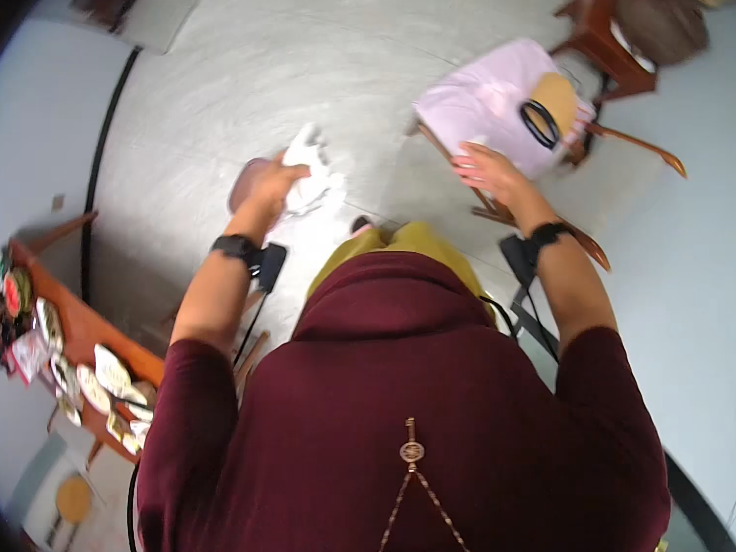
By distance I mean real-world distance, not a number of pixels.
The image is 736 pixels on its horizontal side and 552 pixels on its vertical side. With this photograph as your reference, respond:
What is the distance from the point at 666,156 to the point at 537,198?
2.021 ft

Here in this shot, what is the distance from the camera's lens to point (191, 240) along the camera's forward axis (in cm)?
138.1

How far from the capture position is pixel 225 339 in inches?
12.97

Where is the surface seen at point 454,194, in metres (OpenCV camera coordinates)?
(0.378, -0.365, 1.258)

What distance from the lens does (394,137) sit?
1.177 m

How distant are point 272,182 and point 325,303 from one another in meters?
0.220

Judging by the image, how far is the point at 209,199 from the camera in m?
1.299

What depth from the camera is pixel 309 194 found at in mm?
491

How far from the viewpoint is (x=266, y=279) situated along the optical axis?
1.320ft

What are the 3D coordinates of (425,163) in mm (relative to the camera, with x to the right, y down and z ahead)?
(236, -480, 1205)

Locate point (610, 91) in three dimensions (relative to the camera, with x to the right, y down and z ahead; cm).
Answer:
(112.1, -91.1, 87.2)

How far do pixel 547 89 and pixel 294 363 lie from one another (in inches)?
34.74

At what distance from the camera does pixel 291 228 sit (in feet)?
4.277

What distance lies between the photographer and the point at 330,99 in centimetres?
114.2

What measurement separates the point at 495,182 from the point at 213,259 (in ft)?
1.418

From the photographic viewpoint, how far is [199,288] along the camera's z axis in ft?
1.086
